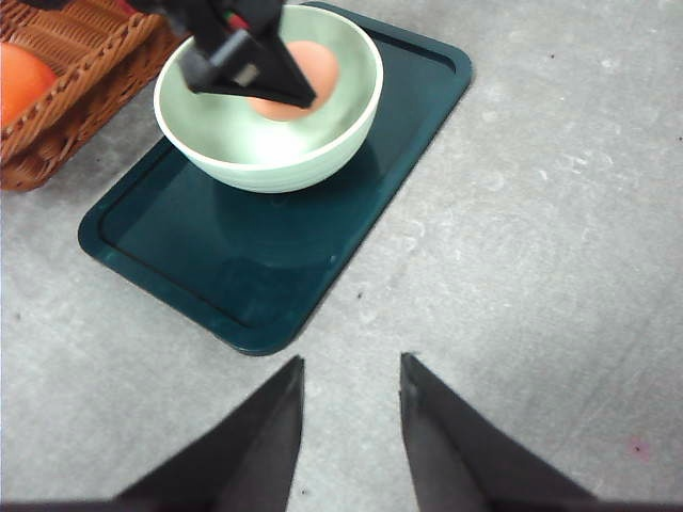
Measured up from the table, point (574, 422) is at 0.0 cm.
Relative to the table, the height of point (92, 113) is 1.9 cm.
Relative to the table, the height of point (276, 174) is 5.4 cm.
